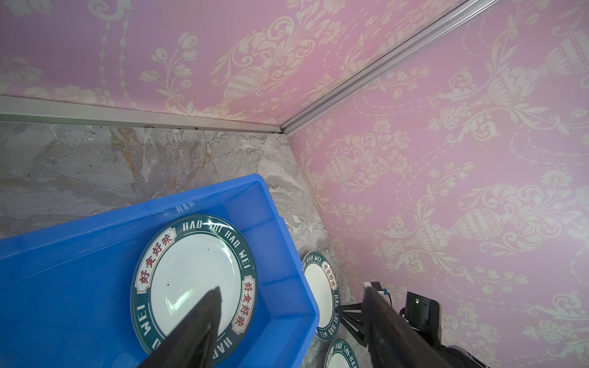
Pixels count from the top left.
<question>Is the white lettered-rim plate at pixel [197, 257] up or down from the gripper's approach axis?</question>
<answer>Down.</answer>
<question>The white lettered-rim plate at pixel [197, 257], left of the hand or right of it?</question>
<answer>Left.</answer>
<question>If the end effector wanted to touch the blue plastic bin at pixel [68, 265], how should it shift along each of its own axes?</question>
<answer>Left by 8.4 inches, down by 2.7 inches, forward by 3.3 inches.</answer>
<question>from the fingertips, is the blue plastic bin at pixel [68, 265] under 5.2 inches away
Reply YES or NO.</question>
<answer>NO.</answer>
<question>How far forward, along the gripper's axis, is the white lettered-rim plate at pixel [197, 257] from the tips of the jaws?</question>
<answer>Roughly 6.1 inches.</answer>
